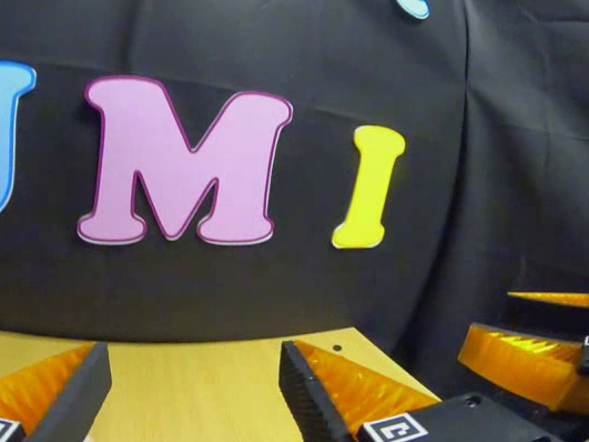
In camera coordinates, the spot at pixel (133, 32) has a depth of 0.480 metres.
The estimated depth of the spot at pixel (448, 53) from the camera is 0.816 metres.
Measured in 3D, the distance from the spot at pixel (221, 363) to the spot at pixel (301, 23) is 0.764 metres.
When the spot at pixel (133, 182) and the spot at pixel (477, 27) are compared by camera distance, the farther is the spot at pixel (477, 27).
The distance between the camera and the spot at pixel (256, 212) comes out to 0.672 metres.
